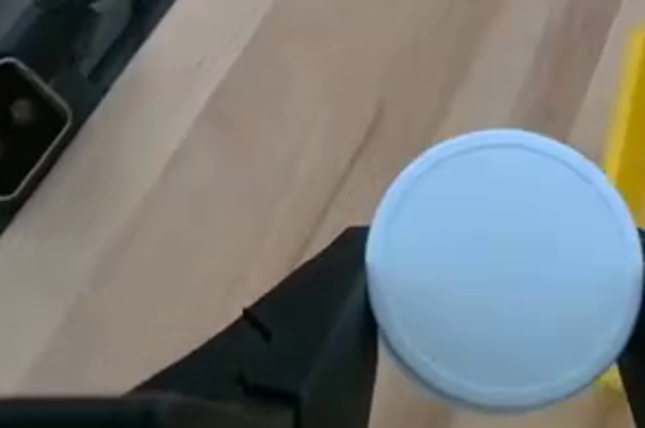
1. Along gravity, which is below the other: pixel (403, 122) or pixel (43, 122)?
pixel (403, 122)
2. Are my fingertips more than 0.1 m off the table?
yes
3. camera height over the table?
0.240 m
